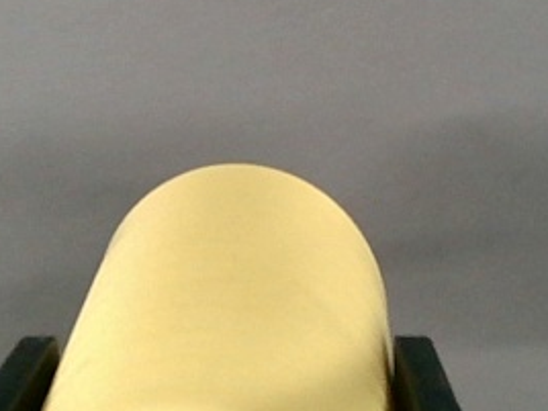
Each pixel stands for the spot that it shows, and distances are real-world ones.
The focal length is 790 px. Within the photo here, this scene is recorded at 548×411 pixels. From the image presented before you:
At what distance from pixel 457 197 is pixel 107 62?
0.131m

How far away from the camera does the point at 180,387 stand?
4.58 inches

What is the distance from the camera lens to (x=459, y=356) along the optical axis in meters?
0.299

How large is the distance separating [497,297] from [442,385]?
0.158 metres

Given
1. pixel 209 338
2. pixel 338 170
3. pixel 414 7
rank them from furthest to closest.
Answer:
pixel 338 170 > pixel 414 7 > pixel 209 338

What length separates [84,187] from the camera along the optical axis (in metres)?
0.292

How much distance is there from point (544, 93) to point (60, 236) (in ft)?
0.596

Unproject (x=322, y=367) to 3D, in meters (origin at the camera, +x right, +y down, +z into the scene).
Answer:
(0.007, 0.025, 0.127)

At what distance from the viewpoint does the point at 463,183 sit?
0.907 ft

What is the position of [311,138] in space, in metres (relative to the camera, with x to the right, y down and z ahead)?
(0.013, -0.024, 0.277)

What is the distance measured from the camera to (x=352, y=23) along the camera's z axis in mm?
262

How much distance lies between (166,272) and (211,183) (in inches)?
1.43

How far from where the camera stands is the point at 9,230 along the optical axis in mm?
301

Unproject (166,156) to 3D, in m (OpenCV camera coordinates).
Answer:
(-0.039, -0.018, 0.285)

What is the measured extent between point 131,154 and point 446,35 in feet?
0.388

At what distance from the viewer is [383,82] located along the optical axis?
268mm

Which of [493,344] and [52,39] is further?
[493,344]

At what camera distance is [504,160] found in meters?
0.272

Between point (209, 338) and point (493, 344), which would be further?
point (493, 344)

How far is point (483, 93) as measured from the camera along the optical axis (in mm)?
265

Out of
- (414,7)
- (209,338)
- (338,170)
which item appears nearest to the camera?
(209,338)

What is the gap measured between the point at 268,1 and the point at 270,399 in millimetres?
176

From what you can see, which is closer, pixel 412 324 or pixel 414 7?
pixel 414 7
